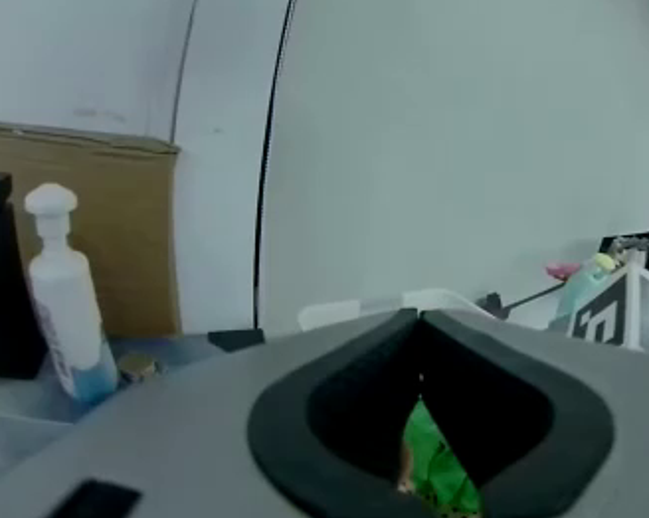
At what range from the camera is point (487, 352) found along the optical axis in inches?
2.96

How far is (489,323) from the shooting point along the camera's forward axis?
91 mm

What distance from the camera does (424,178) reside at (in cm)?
64.7

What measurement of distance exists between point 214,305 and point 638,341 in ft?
1.311

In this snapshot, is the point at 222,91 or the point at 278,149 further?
the point at 278,149

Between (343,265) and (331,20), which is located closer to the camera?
(331,20)

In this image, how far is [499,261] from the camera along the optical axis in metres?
0.883

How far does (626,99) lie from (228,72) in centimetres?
179.3

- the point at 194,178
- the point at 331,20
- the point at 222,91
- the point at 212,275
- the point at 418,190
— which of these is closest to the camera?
the point at 222,91

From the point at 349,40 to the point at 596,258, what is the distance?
581 mm

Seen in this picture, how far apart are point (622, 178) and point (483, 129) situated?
1.286 m

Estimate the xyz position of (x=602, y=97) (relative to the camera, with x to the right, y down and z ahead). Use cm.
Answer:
(116.6, -63.2, 76.8)

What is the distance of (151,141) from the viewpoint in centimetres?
28.9

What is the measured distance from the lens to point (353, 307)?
0.419 m

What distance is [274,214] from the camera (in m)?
0.575

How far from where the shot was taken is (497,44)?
54.0 cm

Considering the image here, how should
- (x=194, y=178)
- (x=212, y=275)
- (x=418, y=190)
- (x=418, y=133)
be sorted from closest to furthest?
(x=194, y=178)
(x=212, y=275)
(x=418, y=133)
(x=418, y=190)

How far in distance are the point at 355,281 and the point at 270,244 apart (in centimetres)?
21.6

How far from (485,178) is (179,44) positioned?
2.483 ft

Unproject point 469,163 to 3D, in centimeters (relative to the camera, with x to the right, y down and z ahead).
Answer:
(36.9, -23.7, 67.3)

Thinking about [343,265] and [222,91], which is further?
[343,265]

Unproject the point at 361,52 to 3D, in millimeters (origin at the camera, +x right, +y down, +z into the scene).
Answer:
(50, -390, 478)

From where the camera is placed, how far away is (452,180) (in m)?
0.676
